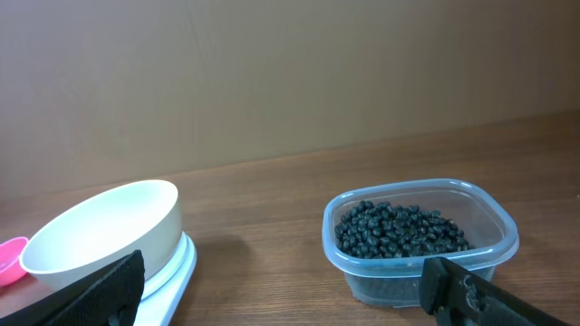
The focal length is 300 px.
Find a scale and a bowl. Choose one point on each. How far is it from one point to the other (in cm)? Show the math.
Scale: pixel (166, 284), depth ≈ 32.5 cm
Bowl: pixel (125, 220), depth ≈ 40.5 cm
Offset across the image ≈ 10.5 cm
Depth offset = 40.5 − 32.5 = 8.0 cm
Total distance = √(offset across the image² + depth offset²) = √(10.5² + 8.0²) = 13.2 cm
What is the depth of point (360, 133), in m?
0.610
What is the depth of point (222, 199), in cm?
52.8
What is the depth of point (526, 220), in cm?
33.3
